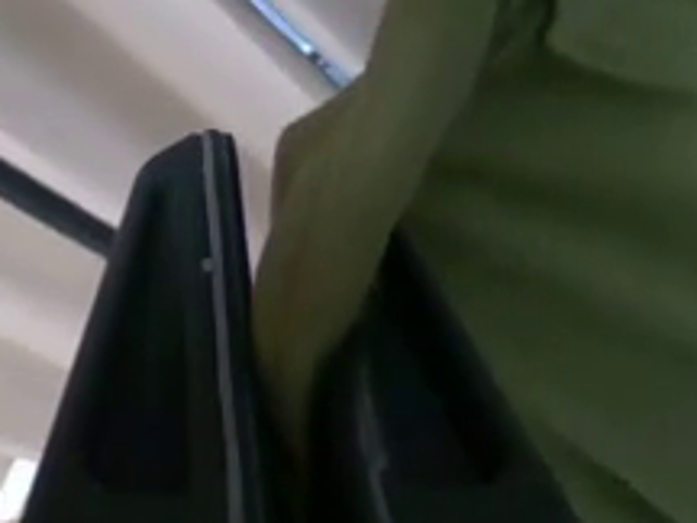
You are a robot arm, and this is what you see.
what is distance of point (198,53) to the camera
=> about 96.3 cm
